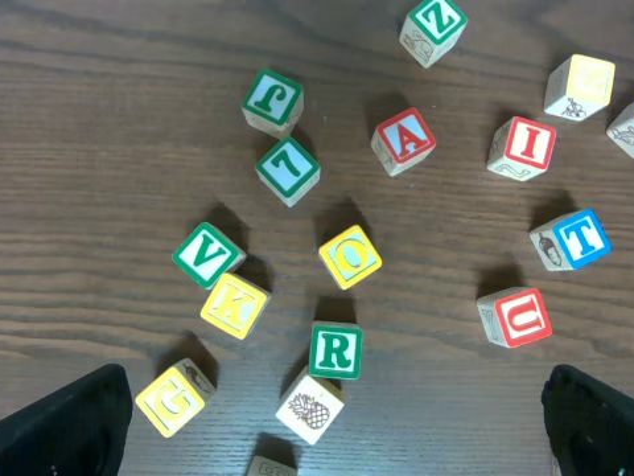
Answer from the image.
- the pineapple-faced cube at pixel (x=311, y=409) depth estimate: 24.9 centimetres
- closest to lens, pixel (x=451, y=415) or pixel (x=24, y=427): Pixel (x=24, y=427)
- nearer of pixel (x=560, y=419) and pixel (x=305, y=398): Pixel (x=560, y=419)
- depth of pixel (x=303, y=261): 28.9 centimetres
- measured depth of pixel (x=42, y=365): 28.0 centimetres
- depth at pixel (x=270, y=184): 26.9 centimetres
